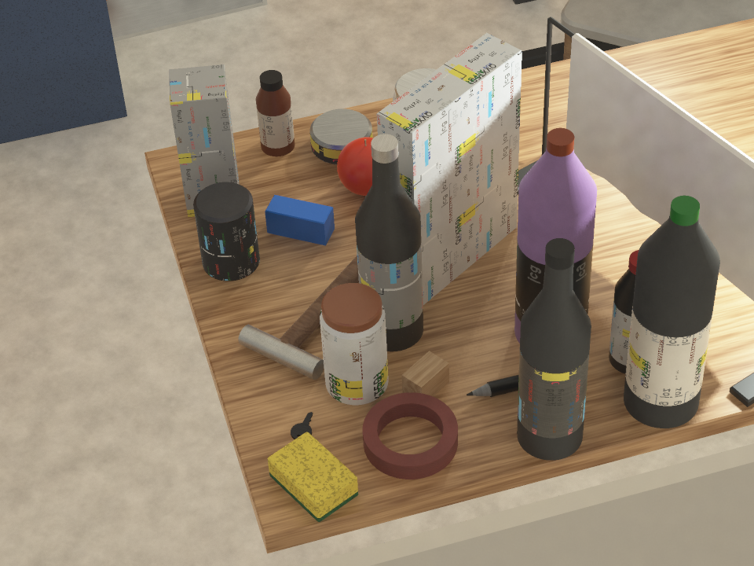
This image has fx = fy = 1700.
Question: camera to the spot at (461, 512) distance pls
(Unit: metres)
Answer: 3.05 m.

Question: If you stretched a string from the block at (300, 219) straight to the sponge at (312, 476), how long would it be? (Unit: metres)
Answer: 0.41 m.

Question: Would you say the sponge at (312, 476) sits under 4 m away from the camera?
Answer: Yes.

Question: distance camera the block at (300, 219)
(Unit: metres)
Answer: 2.18 m.

